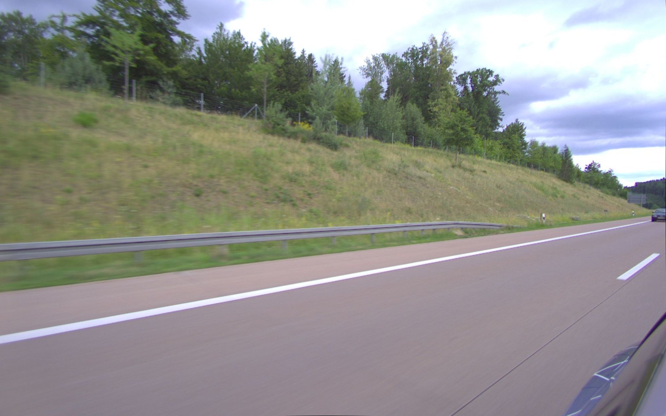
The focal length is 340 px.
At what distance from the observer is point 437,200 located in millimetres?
27409

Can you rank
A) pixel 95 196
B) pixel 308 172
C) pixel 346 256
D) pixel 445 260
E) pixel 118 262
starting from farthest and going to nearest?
pixel 308 172
pixel 95 196
pixel 346 256
pixel 445 260
pixel 118 262

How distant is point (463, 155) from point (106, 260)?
55265mm

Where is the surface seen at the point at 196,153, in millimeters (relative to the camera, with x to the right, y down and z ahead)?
(-7312, -2710, 19006)

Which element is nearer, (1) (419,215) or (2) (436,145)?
(1) (419,215)

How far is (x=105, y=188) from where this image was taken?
13215mm

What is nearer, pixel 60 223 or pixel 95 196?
pixel 60 223

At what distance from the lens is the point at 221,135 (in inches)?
903

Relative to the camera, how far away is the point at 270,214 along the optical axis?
15.6 metres

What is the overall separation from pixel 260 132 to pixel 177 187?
12.3 metres

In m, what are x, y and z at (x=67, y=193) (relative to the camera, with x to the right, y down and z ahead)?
(-9.20, -0.36, 12.13)

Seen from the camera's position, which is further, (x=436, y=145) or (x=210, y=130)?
(x=436, y=145)

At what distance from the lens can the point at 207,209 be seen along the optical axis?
14.5 m

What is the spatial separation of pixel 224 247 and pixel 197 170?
24.8 ft

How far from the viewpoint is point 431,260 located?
366 inches

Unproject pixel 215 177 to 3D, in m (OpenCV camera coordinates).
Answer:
(-5.73, -1.29, 17.41)

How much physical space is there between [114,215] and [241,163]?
8492 millimetres

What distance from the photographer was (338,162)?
2628cm

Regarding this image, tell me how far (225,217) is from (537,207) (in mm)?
38160

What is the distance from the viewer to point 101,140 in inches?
636

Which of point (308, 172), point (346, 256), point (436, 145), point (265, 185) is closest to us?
point (346, 256)

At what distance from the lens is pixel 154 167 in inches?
630

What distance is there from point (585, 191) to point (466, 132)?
5023 cm
